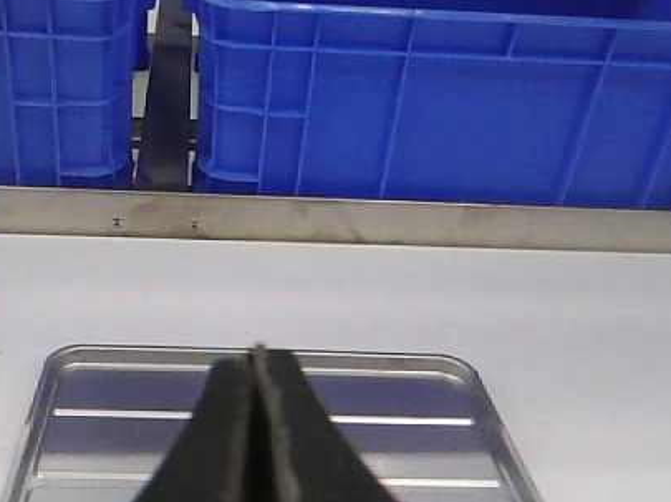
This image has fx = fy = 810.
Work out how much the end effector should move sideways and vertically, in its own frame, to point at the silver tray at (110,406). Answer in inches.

left: 2.8 and down: 7.0

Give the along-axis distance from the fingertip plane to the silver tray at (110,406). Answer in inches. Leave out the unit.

10.1

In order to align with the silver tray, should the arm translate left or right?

left

